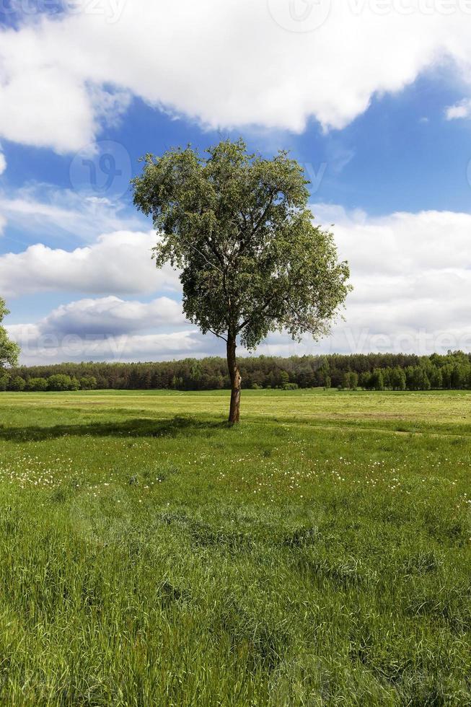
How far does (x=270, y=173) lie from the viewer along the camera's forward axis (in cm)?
2862

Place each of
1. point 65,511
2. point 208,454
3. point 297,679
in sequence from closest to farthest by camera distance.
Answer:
point 297,679 < point 65,511 < point 208,454

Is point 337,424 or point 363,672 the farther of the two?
point 337,424

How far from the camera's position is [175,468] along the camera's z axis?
16188 mm

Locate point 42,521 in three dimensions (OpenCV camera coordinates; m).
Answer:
(-3.92, 3.42, 8.04)

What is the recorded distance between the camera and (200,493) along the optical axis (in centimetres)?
1280

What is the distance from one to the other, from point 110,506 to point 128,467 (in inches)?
237

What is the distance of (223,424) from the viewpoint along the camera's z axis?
99.3 feet

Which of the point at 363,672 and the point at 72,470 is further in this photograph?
the point at 72,470

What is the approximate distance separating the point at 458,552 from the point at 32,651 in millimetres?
7666

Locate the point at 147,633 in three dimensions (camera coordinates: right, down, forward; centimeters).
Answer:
(-108, 344, 485)

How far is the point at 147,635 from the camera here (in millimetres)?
4812

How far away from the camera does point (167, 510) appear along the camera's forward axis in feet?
35.3

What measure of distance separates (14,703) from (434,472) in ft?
50.2

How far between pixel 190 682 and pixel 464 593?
4773 millimetres

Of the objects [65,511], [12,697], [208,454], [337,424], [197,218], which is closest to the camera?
[12,697]

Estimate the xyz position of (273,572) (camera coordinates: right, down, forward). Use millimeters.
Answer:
(661, 3857, 6953)

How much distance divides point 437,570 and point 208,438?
18.5m

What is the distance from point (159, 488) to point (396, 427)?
945 inches

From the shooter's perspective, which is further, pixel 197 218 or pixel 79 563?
pixel 197 218

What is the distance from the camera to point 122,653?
4500mm

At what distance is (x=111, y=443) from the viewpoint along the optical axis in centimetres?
2400

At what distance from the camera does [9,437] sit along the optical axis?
28.6m
